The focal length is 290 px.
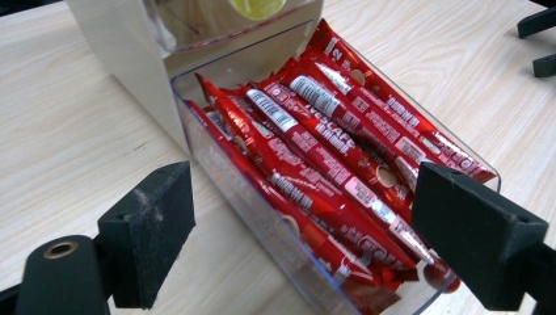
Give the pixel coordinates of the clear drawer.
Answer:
(262,219)

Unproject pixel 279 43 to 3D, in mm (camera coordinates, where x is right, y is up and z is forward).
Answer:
(1, 79, 197)

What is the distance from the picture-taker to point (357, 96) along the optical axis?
0.179 metres

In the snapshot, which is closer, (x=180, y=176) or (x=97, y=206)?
(x=180, y=176)

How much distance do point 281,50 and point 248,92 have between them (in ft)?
0.180

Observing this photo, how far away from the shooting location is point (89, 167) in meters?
0.215

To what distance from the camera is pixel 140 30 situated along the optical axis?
13.3 centimetres

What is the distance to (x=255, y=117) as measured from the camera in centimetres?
16.7

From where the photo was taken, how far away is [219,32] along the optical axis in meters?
0.147

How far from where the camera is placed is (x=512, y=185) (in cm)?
23.4

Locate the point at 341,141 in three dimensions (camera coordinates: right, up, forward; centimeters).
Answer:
(3.7, 1.0, 16.6)

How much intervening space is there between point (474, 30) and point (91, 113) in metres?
0.461

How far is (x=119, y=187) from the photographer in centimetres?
20.7

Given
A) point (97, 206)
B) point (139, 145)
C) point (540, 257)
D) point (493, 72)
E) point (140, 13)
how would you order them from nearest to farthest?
point (540, 257)
point (140, 13)
point (97, 206)
point (139, 145)
point (493, 72)

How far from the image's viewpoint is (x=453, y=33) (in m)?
0.366

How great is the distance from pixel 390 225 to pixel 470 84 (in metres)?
0.250

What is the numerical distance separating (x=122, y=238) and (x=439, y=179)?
8.6 centimetres

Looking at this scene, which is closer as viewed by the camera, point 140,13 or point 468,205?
point 468,205
